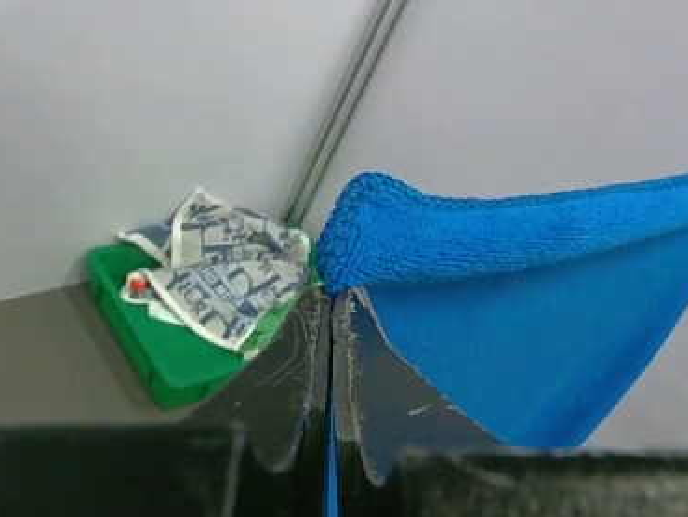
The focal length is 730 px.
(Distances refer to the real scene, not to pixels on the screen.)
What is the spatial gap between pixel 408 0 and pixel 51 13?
50.9 cm

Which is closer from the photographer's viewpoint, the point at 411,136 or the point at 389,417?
the point at 389,417

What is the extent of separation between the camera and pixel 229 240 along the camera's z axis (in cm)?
108.8

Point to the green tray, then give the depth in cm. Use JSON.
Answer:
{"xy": [147, 335], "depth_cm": 97.0}

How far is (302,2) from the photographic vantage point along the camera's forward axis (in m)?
0.922

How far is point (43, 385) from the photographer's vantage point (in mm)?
847

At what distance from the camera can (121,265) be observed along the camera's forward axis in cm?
99.3

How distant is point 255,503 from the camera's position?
4.5 cm

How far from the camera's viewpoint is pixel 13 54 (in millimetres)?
697

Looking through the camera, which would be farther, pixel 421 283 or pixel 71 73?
pixel 71 73

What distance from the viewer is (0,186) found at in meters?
0.797

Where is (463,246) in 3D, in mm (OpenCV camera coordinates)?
(27, -3, 165)

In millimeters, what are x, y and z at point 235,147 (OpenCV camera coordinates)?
(-156, -159, 1030)

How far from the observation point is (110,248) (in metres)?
0.985

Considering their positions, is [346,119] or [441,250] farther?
[346,119]

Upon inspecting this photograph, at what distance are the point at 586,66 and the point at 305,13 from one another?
1.190 ft

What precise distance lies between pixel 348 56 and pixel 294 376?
3.342 feet

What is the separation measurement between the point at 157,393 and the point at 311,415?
84.9cm
